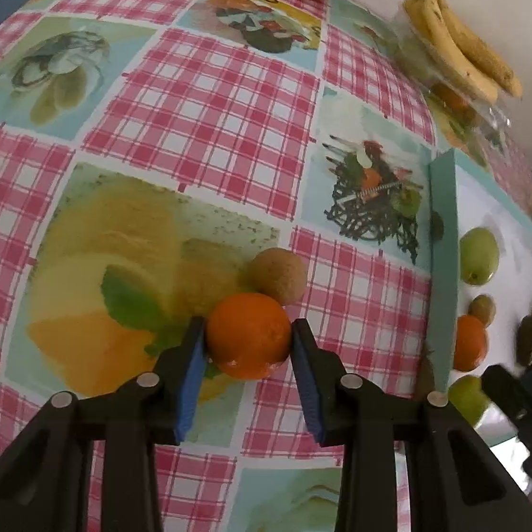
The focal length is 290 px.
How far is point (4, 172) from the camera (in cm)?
11.5
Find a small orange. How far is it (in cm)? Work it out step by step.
Position in the image: (247, 329)
Opposite edges: (248, 292), (248, 379)
Span in pixels = 379 - 292 = 87 px
Real span ~ 3.3 cm
Distance from the camera = focal length * real span / span in pixels = 290 * 3.3 / 87 = 11.0 cm
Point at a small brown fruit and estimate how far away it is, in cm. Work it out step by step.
Position in the image: (276, 270)
Opposite edges: (254, 259), (305, 289)
Span in pixels = sqrt((305 - 254)**2 + (289 - 259)**2) = 59 px
Real span ~ 2.6 cm
Distance from the camera = focal length * real span / span in pixels = 290 * 2.6 / 59 = 12.8 cm
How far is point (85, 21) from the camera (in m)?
0.152
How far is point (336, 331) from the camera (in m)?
0.148
